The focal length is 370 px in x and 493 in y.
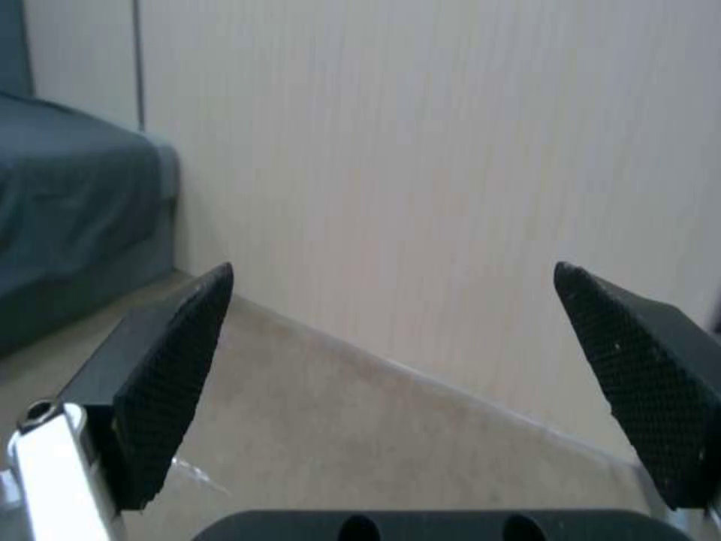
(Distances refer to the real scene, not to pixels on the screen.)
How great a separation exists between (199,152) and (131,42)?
0.278m

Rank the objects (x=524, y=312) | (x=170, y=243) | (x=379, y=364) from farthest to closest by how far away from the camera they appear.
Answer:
1. (x=170, y=243)
2. (x=379, y=364)
3. (x=524, y=312)

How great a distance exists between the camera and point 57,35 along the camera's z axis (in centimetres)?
103.9

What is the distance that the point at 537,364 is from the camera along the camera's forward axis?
29.86 inches

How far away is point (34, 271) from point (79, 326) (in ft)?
0.534

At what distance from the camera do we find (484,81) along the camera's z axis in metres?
0.664

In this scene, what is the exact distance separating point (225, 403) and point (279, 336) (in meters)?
0.223

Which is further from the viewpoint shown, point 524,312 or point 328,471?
point 524,312

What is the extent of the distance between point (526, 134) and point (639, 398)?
2.136 feet

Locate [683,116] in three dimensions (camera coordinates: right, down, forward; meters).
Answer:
(0.506, -0.181, 0.566)

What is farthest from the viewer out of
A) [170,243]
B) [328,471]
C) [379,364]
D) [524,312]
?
[170,243]

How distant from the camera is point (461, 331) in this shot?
806 mm

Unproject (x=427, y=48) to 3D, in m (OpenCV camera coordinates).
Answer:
(0.126, -0.314, 0.687)

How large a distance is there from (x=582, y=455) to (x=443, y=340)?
0.325m

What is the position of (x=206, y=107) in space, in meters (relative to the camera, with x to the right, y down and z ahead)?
(-0.388, -0.307, 0.916)

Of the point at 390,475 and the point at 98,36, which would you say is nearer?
the point at 390,475

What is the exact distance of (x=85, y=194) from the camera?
0.764 meters

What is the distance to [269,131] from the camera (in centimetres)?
86.4

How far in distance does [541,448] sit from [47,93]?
153.1 centimetres

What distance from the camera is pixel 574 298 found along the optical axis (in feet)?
0.366

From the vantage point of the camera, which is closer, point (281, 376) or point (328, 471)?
point (328, 471)

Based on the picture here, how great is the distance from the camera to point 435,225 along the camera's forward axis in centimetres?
76.8

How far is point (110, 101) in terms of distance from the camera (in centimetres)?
102.6
